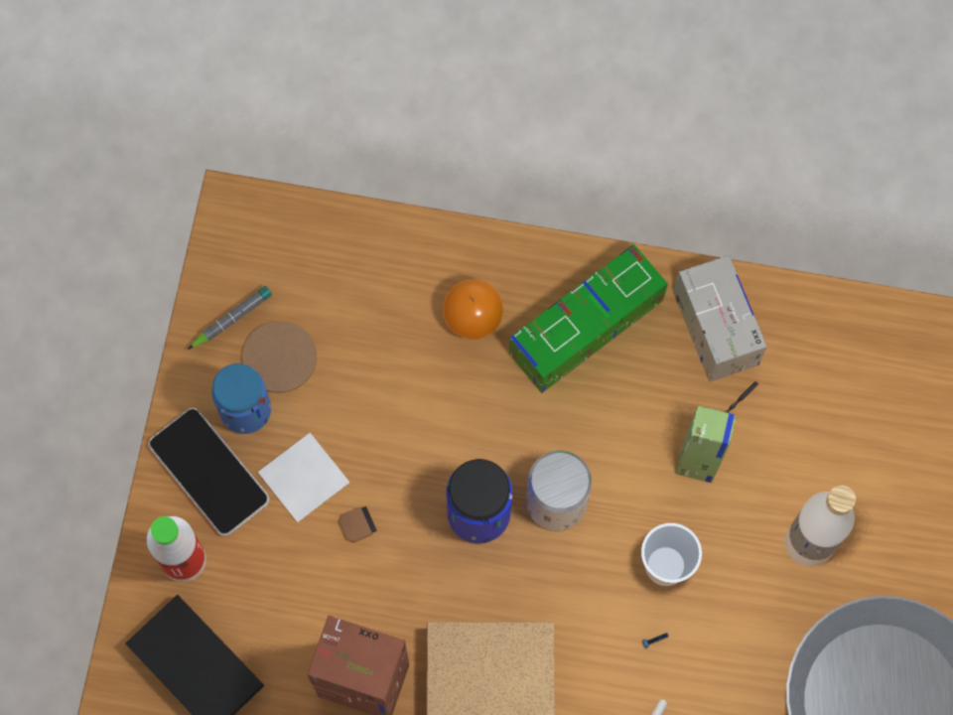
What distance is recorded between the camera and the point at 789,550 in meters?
2.521

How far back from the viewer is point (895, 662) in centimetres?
249.2

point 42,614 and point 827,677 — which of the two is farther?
point 42,614

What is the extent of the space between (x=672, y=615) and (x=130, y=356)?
3.977ft

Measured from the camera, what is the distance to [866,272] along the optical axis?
3.425 meters

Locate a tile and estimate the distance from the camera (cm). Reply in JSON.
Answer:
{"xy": [304, 477], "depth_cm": 255.8}

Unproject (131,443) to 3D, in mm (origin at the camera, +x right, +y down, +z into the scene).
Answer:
(-546, 136, 3338)

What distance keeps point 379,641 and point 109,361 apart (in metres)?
1.198

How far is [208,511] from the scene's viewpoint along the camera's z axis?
2.539 m

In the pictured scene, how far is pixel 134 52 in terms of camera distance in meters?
3.535

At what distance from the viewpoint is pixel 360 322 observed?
103.07 inches

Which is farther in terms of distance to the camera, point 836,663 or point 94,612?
point 94,612

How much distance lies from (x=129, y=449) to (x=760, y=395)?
1170mm

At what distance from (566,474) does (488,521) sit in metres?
0.107

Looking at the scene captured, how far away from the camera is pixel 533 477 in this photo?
2448 mm

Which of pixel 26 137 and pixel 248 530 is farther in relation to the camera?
pixel 26 137

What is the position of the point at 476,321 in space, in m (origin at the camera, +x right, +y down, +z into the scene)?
(-0.001, -0.044, 2.554)

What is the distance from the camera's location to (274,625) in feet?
8.226
